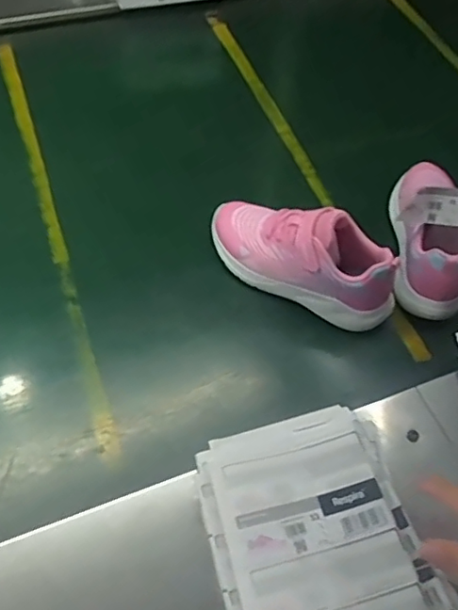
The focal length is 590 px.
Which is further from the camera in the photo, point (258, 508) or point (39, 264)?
point (39, 264)

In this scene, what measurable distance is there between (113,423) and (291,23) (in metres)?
0.997

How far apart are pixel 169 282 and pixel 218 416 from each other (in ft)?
0.658

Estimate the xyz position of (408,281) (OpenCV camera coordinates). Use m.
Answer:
(0.202, -0.026, 0.656)

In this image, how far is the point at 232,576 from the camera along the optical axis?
18.11 inches

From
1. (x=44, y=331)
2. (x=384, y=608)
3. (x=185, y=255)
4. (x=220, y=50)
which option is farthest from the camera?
(x=220, y=50)

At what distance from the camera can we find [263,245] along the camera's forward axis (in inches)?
26.11

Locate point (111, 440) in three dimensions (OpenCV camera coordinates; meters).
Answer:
(-0.115, 0.132, 0.575)

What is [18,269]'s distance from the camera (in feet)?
2.250

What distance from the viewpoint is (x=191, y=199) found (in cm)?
106.6

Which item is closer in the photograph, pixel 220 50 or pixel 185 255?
pixel 185 255

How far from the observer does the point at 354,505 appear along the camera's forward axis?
1.612ft

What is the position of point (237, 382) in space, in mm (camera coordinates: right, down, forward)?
(9, 82, 618)

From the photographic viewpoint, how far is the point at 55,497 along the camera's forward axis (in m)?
0.545

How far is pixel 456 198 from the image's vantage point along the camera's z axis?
0.629 meters

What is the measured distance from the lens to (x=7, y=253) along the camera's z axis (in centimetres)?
69.7

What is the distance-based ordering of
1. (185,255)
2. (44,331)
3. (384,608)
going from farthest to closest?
(185,255) → (44,331) → (384,608)

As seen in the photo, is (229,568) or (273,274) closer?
(229,568)

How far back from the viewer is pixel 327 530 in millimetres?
481

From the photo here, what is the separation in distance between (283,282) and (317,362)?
0.107 meters

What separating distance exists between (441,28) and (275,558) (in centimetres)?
89.9

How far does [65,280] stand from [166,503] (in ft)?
0.952

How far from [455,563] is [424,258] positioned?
0.326 metres
